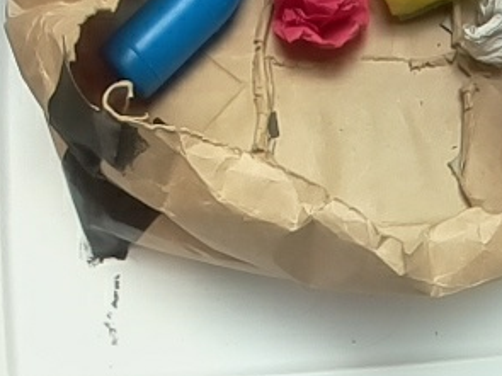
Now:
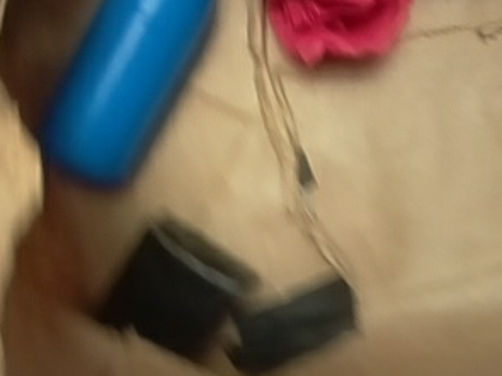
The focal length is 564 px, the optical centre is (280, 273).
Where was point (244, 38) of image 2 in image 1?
[252, 35]
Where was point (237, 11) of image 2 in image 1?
[252, 18]
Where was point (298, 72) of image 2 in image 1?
[284, 63]
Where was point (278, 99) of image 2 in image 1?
[266, 74]
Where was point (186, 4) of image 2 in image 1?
out of view
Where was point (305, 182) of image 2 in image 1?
[273, 134]
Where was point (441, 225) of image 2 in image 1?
[363, 185]
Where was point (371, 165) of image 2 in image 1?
[321, 134]
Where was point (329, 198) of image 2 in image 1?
[287, 148]
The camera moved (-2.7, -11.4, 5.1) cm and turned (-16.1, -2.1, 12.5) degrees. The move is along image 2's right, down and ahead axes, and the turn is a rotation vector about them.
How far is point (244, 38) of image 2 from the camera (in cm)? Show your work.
In image 1: (252, 35)
Lens distortion: small
With the camera's turn undone = (252, 35) rotated by (16.1, 2.1, -12.5) degrees = (190, -168)
Disparity in y = -168 − 38 = -206 px
Pixels from centre = -168 − 273 = -441 px
Depth = (focal length × move down − pixels from centre × move ahead) / disparity = (564 × (-11.4) − (-441) × 5.1) / (-206) = (-6429.6 − (-2249.1)) / (-206) = -4180.5 / (-206) = 20.3 cm
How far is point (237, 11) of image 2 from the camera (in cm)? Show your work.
In image 1: (252, 18)
Lens distortion: small
With the camera's turn undone = (252, 18) rotated by (16.1, 2.1, -12.5) degrees = (185, -191)
Disparity in y = -191 − 11 = -202 px
Pixels from centre = -191 − 273 = -464 px
Depth = (focal length × move down − pixels from centre × move ahead) / disparity = (564 × (-11.4) − (-464) × 5.1) / (-202) = (-6429.6 − (-2366.4)) / (-202) = -4063.2 / (-202) = 20.1 cm
